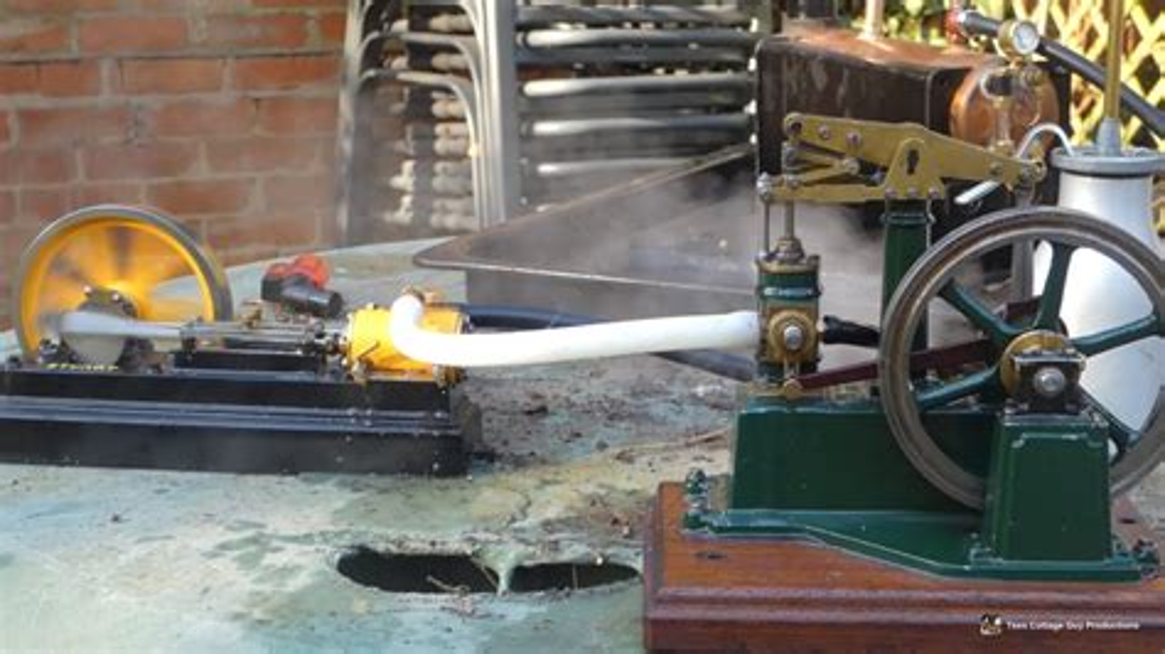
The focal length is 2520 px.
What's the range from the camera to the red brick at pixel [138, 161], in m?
That's 4.326 meters.

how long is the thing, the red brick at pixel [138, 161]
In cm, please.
I'd say 19.5 centimeters.

